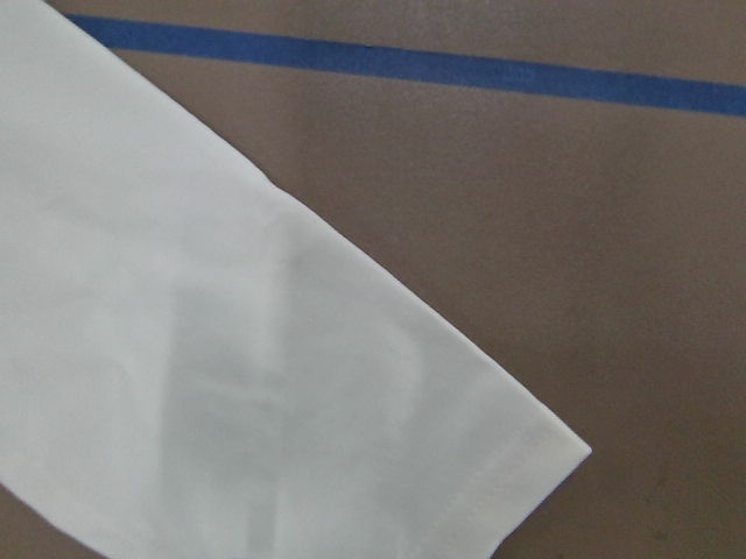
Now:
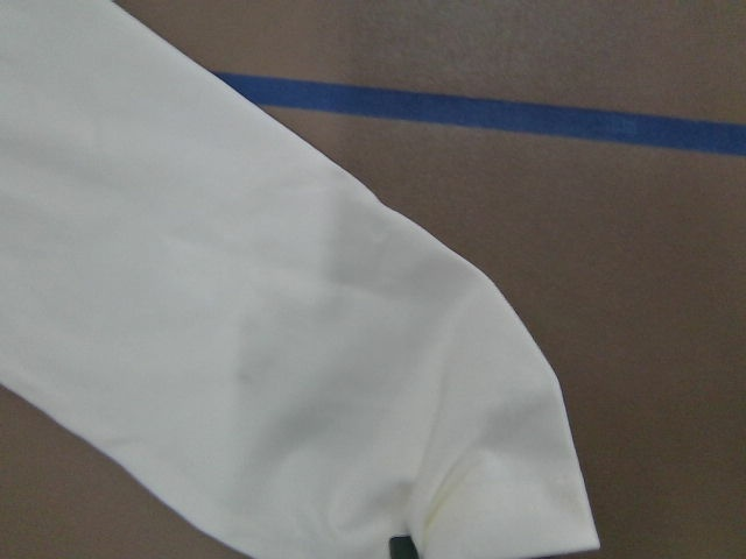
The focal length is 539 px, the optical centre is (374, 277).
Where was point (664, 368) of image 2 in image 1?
[562, 319]
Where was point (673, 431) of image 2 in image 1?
[571, 382]
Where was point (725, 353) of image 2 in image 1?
[622, 303]
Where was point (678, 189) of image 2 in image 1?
[576, 138]
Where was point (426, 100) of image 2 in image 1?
[321, 46]
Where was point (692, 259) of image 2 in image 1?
[590, 208]
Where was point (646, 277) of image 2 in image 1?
[544, 227]
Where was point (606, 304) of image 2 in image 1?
[505, 255]
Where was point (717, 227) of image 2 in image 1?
[613, 176]
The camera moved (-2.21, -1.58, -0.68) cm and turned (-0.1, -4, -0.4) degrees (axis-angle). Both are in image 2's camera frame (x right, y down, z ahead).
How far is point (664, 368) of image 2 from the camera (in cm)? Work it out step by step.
Match in image 1: (562, 319)
Lens distortion: small
Corrected for the turn = (562, 319) rotated by (0.1, 4, 0.4) degrees = (605, 321)
Disparity in x = 605 - 664 = -59 px
Pixels from centre = 605 - 374 = 231 px
Depth = (focal length * move right - pixels from centre * move ahead) / disparity = (539 * (-2.21) - 231 * (-0.68)) / (-59) = (-1191.19 - (-157.08)) / (-59) = -1034.11 / (-59) = 17.5 cm
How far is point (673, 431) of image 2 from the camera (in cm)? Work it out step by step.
Match in image 1: (571, 382)
Lens distortion: small
Corrected for the turn = (571, 382) rotated by (0.1, 4, 0.4) degrees = (614, 386)
Disparity in x = 614 - 673 = -59 px
Pixels from centre = 614 - 374 = 240 px
Depth = (focal length * move right - pixels from centre * move ahead) / disparity = (539 * (-2.21) - 240 * (-0.68)) / (-59) = (-1191.19 - (-163.2)) / (-59) = -1027.99 / (-59) = 17.4 cm
